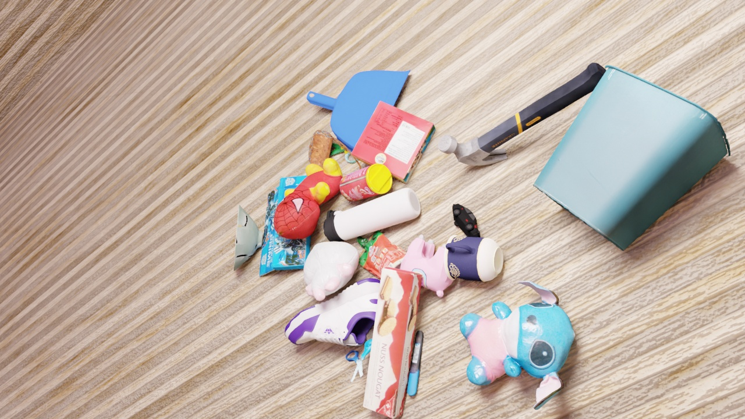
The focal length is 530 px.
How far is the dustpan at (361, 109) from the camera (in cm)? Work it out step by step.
Edge pixels: (409, 71), (341, 142)
Real span: about 24.6 cm
Span in the image = sqrt((409 - 341)^2 + (142 - 71)^2) = 98 px
Depth = focal length * real span / span in the image = 530 * 24.6 / 98 = 133.0 cm
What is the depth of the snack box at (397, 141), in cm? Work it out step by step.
Edge pixels: (424, 119), (394, 178)
Real span: about 14.9 cm
Span in the image = sqrt((424 - 394)^2 + (178 - 119)^2) = 66 px
Depth = focal length * real span / span in the image = 530 * 14.9 / 66 = 119.7 cm
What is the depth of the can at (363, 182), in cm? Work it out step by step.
Edge pixels: (340, 191), (391, 174)
Real span: about 12.3 cm
Span in the image = sqrt((391 - 340)^2 + (191 - 174)^2) = 54 px
Depth = focal length * real span / span in the image = 530 * 12.3 / 54 = 120.7 cm
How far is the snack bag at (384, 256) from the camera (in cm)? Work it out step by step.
Edge pixels: (358, 237), (396, 267)
Real span: about 10.6 cm
Span in the image = sqrt((396 - 358)^2 + (267 - 237)^2) = 48 px
Depth = focal length * real span / span in the image = 530 * 10.6 / 48 = 117.0 cm
